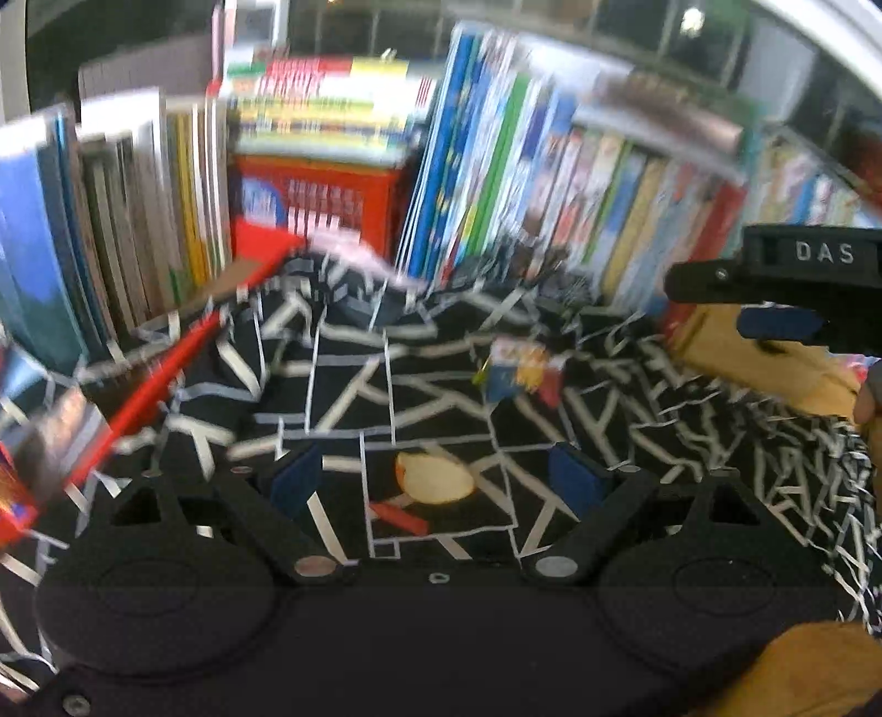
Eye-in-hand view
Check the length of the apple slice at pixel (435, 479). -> 5.9 cm
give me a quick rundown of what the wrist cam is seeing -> The view looks over a surface covered in black cloth with a pale line pattern, with a few small items on it, including a pale rounded piece and a red strip. Rows and stacks of books line the back and sides, with dark window panes behind them. Black gripper parts fill the bottom of the frame.
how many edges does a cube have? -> 12 edges
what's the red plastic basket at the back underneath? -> The red basket is under a stack of books lying flat.
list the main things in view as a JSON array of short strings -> ["books", "red basket", "black patterned cloth", "pale rounded piece", "small red strip", "small multicoloured item", "black gripper", "window"]
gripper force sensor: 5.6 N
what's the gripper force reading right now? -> The gripper force sensor reads 5.6 N.
